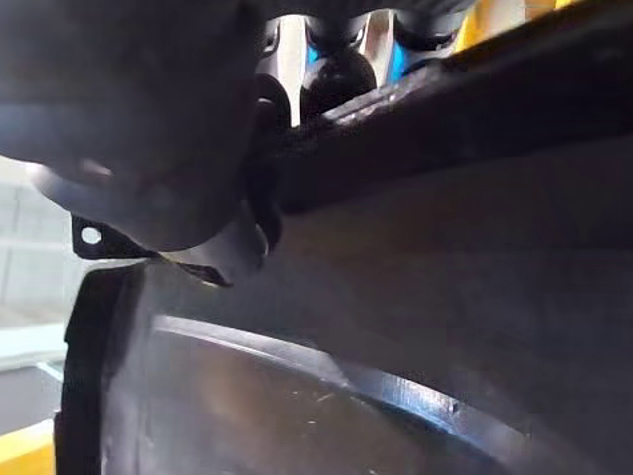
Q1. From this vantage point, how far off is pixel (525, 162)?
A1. 77 millimetres

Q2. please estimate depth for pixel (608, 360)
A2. 79 millimetres

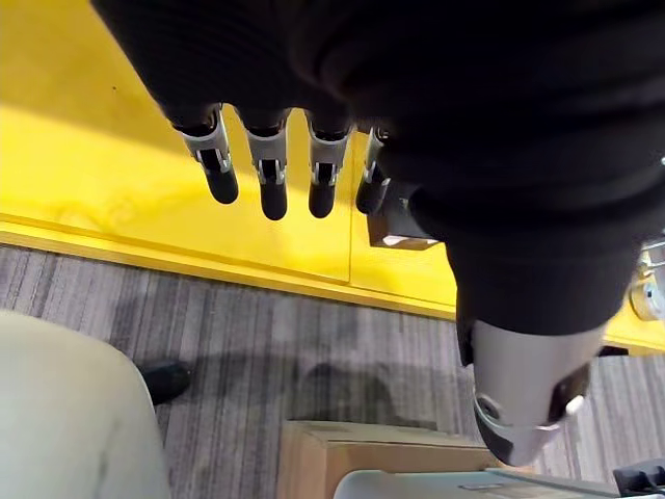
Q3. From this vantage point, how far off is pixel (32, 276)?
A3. 473 millimetres

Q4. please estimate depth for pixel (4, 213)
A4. 306 millimetres

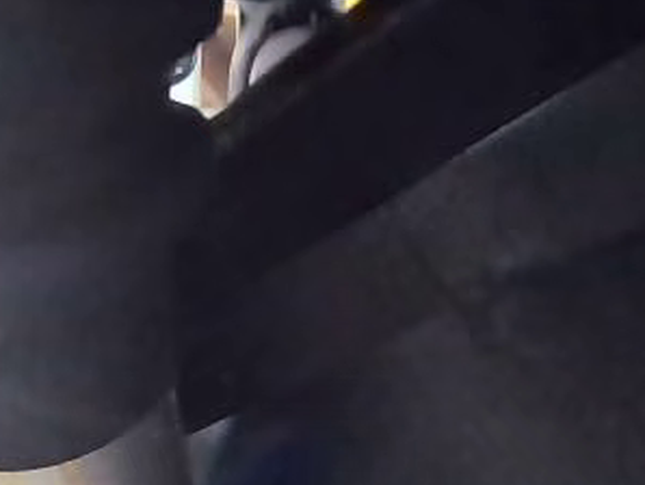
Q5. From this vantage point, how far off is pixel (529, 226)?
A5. 108 millimetres

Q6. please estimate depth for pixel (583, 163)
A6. 107 millimetres

